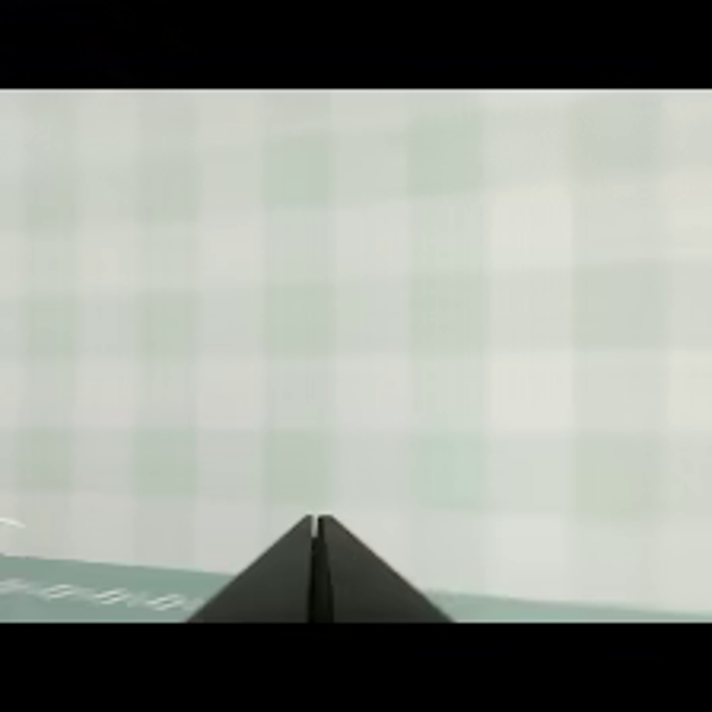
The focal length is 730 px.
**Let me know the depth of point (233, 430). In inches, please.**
16.0in

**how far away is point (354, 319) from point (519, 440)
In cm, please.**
10.5cm

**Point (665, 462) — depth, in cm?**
34.2cm

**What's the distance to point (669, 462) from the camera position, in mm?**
342mm

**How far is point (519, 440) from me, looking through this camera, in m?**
0.360m

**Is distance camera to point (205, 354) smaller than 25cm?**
nope

